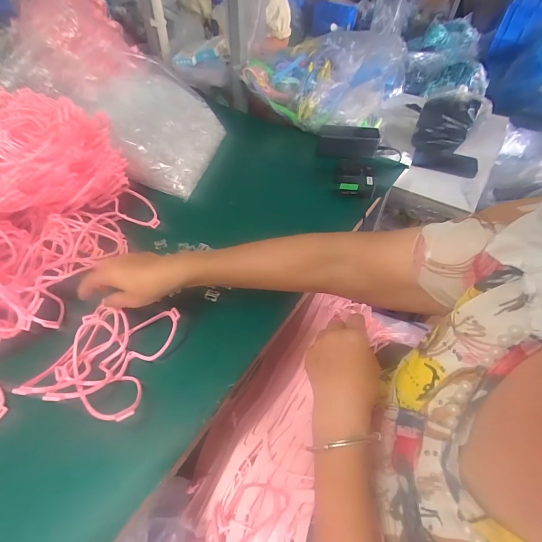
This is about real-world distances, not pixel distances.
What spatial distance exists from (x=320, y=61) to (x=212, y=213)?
1.521 feet

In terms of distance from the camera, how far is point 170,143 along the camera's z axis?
64.8cm

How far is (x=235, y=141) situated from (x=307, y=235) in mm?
472

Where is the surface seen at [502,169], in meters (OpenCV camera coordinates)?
(0.985, -0.435, 1.370)

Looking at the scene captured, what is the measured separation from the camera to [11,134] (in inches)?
18.89

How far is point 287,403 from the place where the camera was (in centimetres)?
50.8

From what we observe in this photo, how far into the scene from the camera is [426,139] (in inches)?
35.62

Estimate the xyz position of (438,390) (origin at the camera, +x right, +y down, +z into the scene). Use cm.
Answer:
(14.9, 10.6, 28.5)

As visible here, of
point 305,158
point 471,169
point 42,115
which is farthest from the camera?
point 471,169

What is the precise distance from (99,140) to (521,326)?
590mm

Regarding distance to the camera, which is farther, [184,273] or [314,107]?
[314,107]

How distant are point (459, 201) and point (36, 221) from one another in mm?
867

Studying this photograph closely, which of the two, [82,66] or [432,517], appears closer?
[432,517]

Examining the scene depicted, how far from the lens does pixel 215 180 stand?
2.538 ft

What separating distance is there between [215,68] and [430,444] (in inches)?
36.42

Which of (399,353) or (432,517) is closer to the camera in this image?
(432,517)

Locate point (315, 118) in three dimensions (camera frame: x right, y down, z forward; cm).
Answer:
(11.0, -37.6, 79.3)

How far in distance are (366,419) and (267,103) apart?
786 mm

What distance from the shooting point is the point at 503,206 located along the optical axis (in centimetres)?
27.1

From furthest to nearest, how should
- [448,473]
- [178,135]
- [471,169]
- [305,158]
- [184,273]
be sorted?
[471,169]
[305,158]
[178,135]
[184,273]
[448,473]

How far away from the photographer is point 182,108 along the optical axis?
2.514 feet

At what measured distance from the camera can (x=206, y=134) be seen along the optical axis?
723mm

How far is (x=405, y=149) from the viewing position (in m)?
0.868
